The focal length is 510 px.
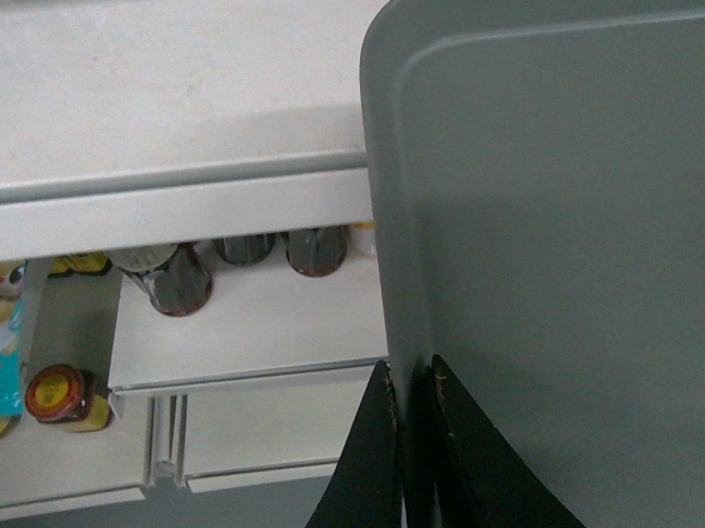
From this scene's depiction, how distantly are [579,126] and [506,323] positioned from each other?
0.193ft

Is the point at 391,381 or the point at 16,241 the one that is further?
the point at 16,241

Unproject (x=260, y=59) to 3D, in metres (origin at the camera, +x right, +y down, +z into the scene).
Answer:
(-0.049, -0.111, 0.270)

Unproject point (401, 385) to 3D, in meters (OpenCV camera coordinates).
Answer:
(0.009, 0.021, 0.088)

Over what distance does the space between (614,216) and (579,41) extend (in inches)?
2.19

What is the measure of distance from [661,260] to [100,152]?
23.8cm

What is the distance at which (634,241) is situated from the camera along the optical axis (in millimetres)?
113

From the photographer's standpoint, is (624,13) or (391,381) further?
(624,13)

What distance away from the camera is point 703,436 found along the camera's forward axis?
9.6 cm

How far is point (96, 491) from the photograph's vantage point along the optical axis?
2.259ft

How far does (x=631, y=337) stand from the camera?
105 mm

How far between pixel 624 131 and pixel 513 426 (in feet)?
0.27

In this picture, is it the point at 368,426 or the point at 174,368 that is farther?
the point at 174,368

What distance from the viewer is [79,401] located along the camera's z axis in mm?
650

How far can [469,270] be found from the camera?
0.11 m

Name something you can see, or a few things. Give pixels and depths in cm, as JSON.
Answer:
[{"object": "red-lidded jar", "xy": [58, 392], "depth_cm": 64.3}, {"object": "shelf", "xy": [140, 116], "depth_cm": 25.3}]

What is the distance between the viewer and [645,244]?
0.11 meters

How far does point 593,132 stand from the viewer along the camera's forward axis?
0.418ft
